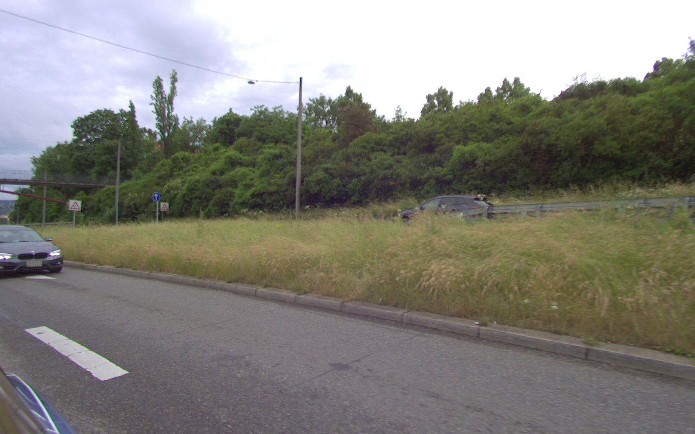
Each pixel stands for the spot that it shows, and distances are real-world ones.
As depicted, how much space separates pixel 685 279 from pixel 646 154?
18.0 meters

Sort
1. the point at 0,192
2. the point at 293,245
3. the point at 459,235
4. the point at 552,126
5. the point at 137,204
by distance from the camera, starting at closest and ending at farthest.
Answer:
the point at 459,235 < the point at 293,245 < the point at 552,126 < the point at 137,204 < the point at 0,192

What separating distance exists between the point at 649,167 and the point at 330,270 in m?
18.8

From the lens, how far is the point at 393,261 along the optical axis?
24.3ft

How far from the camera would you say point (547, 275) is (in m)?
5.01

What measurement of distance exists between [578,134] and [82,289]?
2151 centimetres

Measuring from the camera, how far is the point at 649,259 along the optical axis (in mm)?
5224

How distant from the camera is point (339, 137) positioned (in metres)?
40.3

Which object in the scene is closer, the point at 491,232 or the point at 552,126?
the point at 491,232

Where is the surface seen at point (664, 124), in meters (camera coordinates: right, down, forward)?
(14.55, -4.15, 17.71)

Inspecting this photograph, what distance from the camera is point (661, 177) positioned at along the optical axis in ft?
59.3

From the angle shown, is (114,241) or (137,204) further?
(137,204)

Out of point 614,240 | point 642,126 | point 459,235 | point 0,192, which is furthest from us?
point 0,192

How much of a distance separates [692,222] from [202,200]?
136 feet

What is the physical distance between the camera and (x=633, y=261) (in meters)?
5.33

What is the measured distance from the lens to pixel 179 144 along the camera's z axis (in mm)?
63957

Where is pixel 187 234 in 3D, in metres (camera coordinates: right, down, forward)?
(-5.66, 0.59, 13.83)

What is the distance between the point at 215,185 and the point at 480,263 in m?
38.6

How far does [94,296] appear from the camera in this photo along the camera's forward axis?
8.17m

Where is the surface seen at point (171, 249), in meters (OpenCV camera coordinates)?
(-4.96, 0.88, 11.02)

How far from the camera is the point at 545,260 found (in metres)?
5.80

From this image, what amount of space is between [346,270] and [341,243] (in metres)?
1.75

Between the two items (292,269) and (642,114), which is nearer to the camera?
(292,269)
